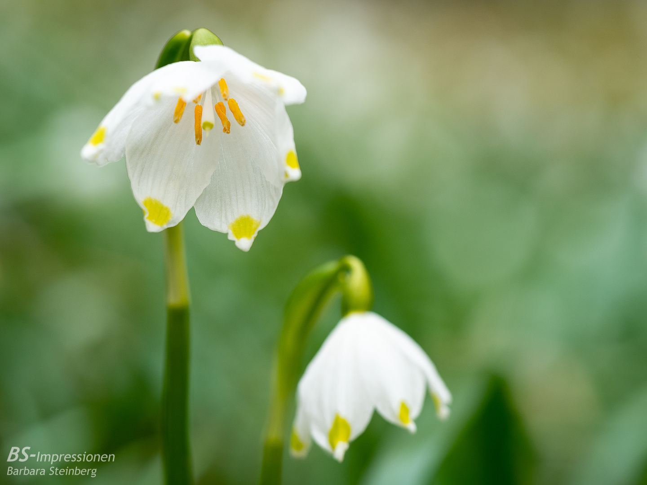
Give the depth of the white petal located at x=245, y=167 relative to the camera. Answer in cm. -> 9.8 centimeters
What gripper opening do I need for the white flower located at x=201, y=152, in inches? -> 1.0 inches
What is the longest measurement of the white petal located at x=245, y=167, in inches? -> 0.8 inches
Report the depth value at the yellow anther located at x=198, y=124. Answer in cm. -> 9.8 centimeters
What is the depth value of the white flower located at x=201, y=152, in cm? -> 9.8 centimeters
